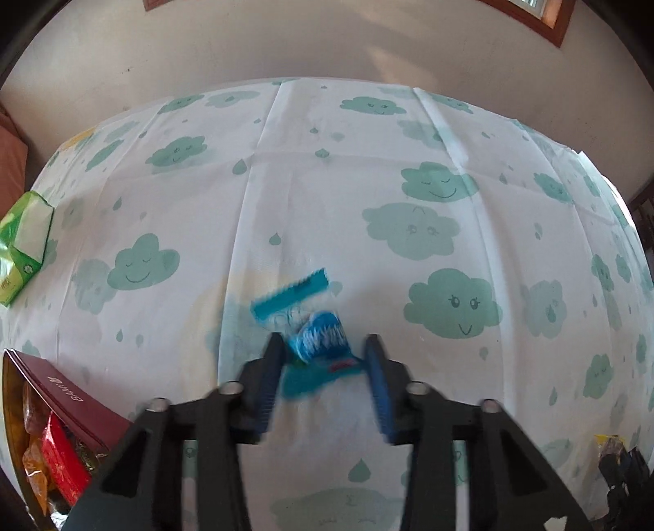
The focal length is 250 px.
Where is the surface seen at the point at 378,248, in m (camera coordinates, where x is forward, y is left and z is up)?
(0.150, -0.032, 0.018)

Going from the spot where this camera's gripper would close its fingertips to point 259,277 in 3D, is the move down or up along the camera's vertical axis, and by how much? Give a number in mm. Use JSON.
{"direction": "up", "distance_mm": 35}

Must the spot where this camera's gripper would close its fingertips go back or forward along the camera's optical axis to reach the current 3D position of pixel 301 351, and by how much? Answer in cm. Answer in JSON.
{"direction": "back", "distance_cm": 2.0}

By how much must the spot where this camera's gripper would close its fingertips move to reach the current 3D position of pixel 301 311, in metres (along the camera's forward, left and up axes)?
(0.005, 0.013, 0.016)

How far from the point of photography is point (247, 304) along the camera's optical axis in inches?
5.33

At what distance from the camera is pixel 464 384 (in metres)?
0.119

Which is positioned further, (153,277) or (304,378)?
(153,277)

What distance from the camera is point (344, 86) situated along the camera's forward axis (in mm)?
235

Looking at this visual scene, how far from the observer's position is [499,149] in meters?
0.204

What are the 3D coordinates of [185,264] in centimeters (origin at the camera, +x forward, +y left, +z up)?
(14.4, 9.0, 0.9)

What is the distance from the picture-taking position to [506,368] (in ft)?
0.397

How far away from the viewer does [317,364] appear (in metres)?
0.111

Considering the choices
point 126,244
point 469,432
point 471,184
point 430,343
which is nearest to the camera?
point 469,432

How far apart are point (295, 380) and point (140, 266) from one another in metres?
0.134

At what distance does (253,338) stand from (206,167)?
5.72 inches

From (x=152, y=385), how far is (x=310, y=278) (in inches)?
4.61

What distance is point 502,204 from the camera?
0.170 metres

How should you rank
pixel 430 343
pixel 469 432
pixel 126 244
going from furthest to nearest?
1. pixel 126 244
2. pixel 430 343
3. pixel 469 432

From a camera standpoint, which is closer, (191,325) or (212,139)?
(191,325)

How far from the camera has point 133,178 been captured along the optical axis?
177mm

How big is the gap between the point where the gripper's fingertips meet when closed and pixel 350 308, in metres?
0.024

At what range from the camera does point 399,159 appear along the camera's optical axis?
0.182 meters

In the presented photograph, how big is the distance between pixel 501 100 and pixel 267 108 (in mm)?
1058

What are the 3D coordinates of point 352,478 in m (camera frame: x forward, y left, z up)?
(0.100, -0.014, -0.105)

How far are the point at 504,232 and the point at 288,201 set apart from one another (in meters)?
0.165

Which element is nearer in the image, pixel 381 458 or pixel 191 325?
pixel 381 458

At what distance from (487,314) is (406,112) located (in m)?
0.213
